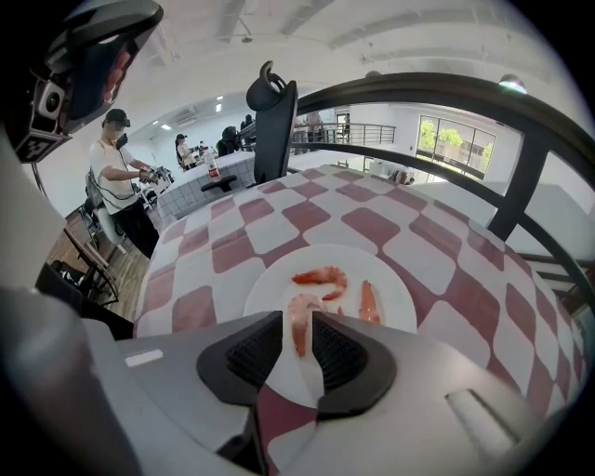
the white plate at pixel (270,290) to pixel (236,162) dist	39 inches
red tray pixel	no red tray in view
